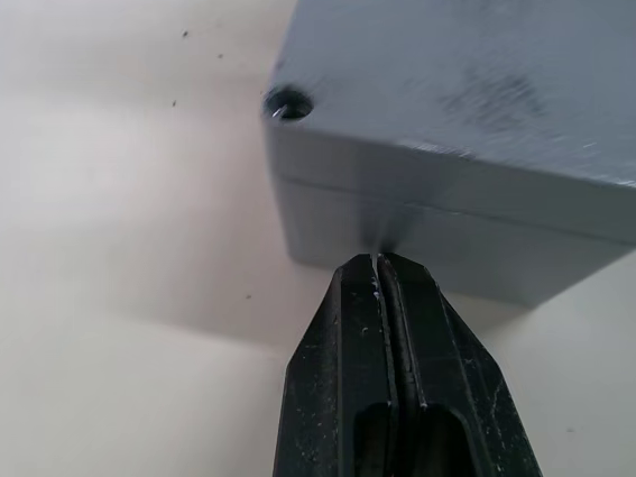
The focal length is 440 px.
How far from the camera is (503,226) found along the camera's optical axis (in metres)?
0.081

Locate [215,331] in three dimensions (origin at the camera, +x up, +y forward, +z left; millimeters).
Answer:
(-23, 111, 25)

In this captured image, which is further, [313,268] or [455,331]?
[313,268]

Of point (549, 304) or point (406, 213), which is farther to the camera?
point (549, 304)

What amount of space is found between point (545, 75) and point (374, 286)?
0.047 m

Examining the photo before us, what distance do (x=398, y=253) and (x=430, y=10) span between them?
48 millimetres

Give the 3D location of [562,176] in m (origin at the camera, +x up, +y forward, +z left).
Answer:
(0.009, 0.065, -0.037)

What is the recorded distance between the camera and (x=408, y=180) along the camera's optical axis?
0.074 m

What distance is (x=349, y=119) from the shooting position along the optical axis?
0.069 m

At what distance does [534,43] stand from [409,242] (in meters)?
0.044

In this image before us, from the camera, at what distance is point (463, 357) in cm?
6.2

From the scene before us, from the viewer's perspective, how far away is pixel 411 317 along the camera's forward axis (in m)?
0.068

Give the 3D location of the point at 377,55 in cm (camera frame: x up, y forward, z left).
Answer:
(3.2, 7.5, -1.0)

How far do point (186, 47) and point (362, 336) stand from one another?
12.4cm

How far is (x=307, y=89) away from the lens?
2.80 inches

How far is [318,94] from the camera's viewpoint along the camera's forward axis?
0.071 meters

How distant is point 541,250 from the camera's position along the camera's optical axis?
85mm

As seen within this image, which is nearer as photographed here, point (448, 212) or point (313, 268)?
point (448, 212)

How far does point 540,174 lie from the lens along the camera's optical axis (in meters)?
0.066

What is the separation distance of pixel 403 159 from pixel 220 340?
67mm

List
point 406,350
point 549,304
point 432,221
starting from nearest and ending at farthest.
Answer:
point 406,350 < point 432,221 < point 549,304

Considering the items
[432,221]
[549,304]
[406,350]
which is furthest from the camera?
[549,304]

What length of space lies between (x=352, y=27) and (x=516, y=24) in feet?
0.101
